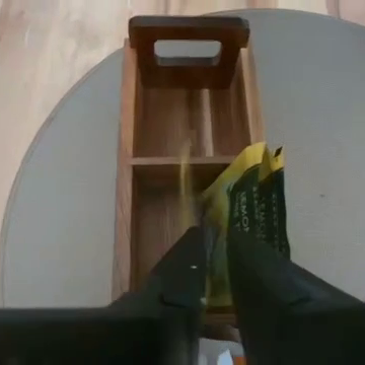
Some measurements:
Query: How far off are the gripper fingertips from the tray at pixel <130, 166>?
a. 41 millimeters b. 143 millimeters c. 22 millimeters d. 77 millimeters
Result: d
